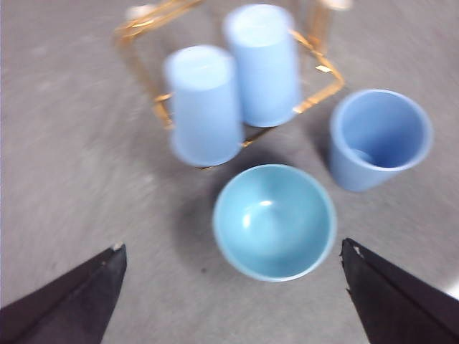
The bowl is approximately 12.1 cm in width.
